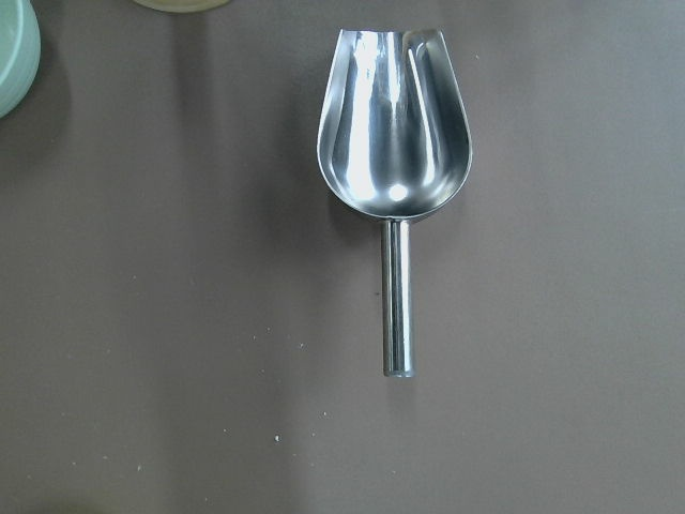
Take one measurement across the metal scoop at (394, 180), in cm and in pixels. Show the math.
Real size ≈ 23.4 cm
Endpoints: (394, 32), (394, 375)
Size in pixels = 375 - 32 = 343 px
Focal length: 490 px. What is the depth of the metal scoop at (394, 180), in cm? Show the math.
Distance = focal length * real size / size in pixels = 490 * 23.4 / 343 = 33.4 cm
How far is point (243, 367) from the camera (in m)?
0.346
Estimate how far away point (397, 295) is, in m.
0.298
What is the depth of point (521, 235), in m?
0.349
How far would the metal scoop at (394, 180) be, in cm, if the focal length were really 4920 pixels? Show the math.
Distance = focal length * real size / size in pixels = 4920 * 23.4 / 343 = 335.7 cm
